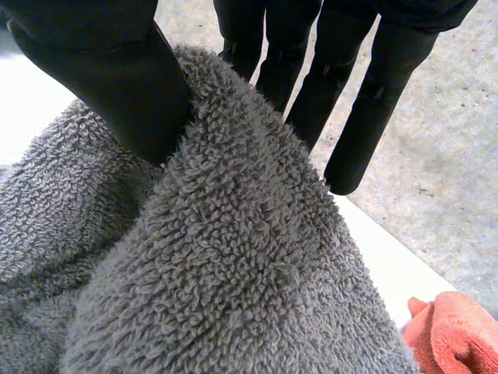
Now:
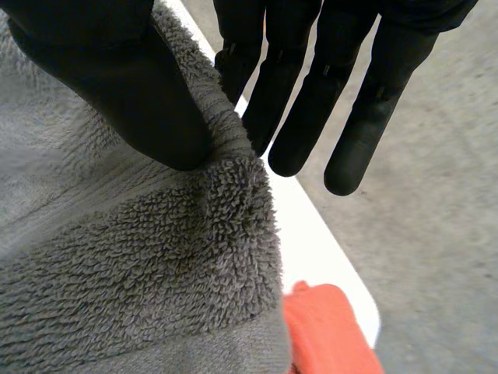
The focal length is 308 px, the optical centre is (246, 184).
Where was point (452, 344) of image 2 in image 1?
out of view
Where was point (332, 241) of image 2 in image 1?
[405, 250]
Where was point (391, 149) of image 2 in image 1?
[439, 138]
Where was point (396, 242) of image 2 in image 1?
[477, 232]
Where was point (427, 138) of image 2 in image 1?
[473, 116]
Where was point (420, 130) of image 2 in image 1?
[463, 110]
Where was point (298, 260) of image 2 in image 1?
[394, 277]
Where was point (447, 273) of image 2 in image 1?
out of view
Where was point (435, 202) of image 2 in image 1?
out of view
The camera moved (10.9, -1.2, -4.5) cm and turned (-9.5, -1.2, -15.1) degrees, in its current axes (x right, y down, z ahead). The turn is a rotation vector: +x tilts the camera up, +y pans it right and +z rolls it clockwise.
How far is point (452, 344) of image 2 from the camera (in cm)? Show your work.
Same point in image 1: out of view, so can't triangulate
Depth by eye ≈ 58.8 cm
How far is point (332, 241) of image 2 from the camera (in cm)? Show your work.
Same point in image 1: (405, 250)
Lens distortion: small
With the camera's turn undone = (405, 250) rotated by (9.5, 1.2, 15.1) degrees = (392, 238)
Parallax in x = 392 − 332 = 60 px
Pixels from centre = 392 − 246 = 146 px
Depth = (focal length × move right − pixels from centre × move ahead) ÷ parallax = (308 × 10.9 − 146 × (-4.5)) ÷ 60 = (3357.2 − (-657)) ÷ 60 = 4014.2 ÷ 60 = 66.9 cm
